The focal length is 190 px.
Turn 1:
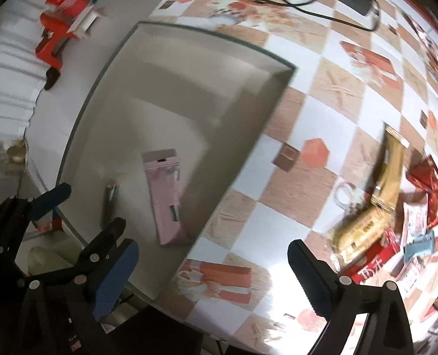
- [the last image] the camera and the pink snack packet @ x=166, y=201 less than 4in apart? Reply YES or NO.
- NO
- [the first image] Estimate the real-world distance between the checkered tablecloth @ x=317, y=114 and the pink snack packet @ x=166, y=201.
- Somewhere around 7.1in.
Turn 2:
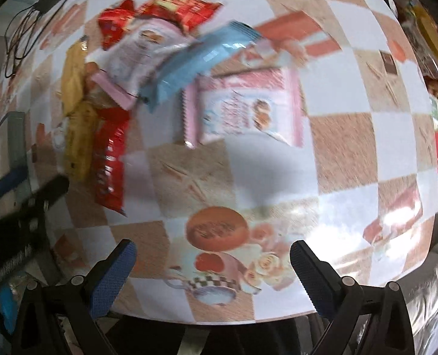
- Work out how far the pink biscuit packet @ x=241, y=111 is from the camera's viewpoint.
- Roughly 5.4in from the viewpoint.
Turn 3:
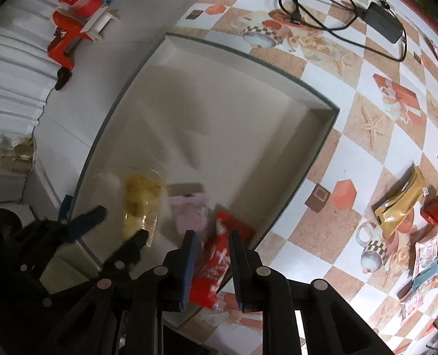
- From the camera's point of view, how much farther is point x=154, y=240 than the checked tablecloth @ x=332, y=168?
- 1.2in, approximately.
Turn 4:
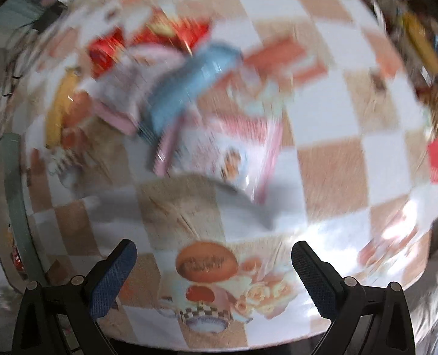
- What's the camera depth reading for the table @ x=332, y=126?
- Approximately 5.5in.
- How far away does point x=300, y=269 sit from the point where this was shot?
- About 3.6in.
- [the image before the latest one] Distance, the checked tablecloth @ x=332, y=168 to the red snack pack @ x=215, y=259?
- They're about 5.6in apart.
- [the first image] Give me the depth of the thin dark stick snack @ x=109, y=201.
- Depth: 7.8in.
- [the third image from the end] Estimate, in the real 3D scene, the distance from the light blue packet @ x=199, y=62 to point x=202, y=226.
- Estimated: 5.3in.
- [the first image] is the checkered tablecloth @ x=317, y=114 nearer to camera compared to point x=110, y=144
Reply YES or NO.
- YES
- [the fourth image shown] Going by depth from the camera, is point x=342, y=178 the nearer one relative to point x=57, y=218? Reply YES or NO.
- YES
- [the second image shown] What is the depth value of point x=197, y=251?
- Close to 6.4in.
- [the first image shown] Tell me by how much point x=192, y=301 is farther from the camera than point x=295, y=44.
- Roughly 1.1in.
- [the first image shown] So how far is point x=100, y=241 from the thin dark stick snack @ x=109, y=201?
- Estimated: 4.7in.
